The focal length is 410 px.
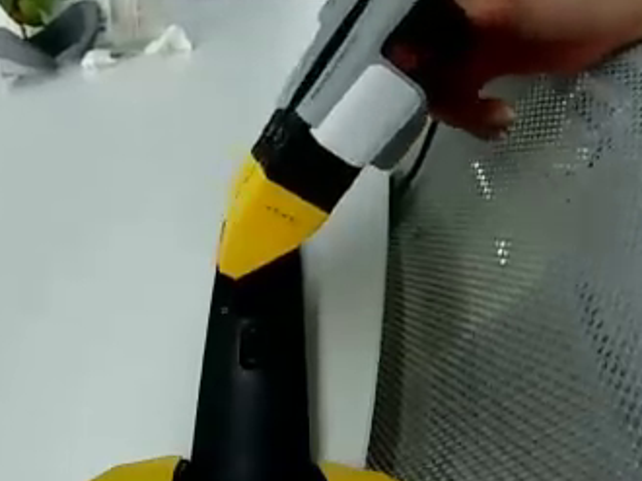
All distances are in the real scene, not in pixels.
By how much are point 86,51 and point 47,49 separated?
0.207 feet

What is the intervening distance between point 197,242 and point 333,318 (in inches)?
3.18

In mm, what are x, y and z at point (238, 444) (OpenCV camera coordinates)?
(-24, 62, 112)

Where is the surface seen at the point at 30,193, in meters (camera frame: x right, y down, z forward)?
(-0.190, -0.033, 0.220)

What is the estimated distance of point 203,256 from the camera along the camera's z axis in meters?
0.197

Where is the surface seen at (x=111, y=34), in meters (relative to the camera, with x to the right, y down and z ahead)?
(-0.295, -0.311, 0.493)

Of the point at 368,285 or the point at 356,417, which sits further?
the point at 368,285

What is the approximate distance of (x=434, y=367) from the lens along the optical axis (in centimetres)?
16.9

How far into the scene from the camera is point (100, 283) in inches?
6.82

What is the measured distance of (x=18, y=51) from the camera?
1.203 feet

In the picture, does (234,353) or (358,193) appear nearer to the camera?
(234,353)

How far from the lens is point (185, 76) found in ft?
1.349

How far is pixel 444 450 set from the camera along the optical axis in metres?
0.138

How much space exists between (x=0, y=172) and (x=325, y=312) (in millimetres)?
263

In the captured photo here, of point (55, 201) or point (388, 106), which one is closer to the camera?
point (388, 106)

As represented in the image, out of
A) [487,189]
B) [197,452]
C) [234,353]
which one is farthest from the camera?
[487,189]

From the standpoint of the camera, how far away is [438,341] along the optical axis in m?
0.178

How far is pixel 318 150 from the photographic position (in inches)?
5.22

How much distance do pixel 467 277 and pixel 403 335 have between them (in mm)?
41

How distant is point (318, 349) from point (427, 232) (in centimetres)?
10.4

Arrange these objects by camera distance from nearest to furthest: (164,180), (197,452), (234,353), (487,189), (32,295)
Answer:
(197,452) → (234,353) → (32,295) → (487,189) → (164,180)

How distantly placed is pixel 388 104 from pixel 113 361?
0.138 metres

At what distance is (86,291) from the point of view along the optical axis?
168mm
